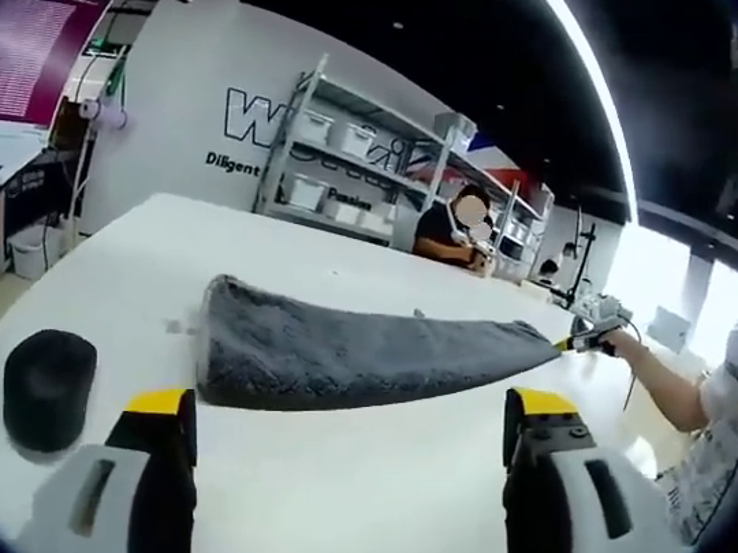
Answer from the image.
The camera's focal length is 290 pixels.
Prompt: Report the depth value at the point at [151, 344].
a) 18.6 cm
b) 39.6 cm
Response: a

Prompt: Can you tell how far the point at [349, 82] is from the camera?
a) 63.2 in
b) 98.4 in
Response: b

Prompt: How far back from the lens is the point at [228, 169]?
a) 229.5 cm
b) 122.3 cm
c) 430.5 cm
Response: a

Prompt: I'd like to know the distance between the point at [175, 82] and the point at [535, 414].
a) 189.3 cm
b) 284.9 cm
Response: b

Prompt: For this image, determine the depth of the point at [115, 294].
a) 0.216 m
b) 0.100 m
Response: a

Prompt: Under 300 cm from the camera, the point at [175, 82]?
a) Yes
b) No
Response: a

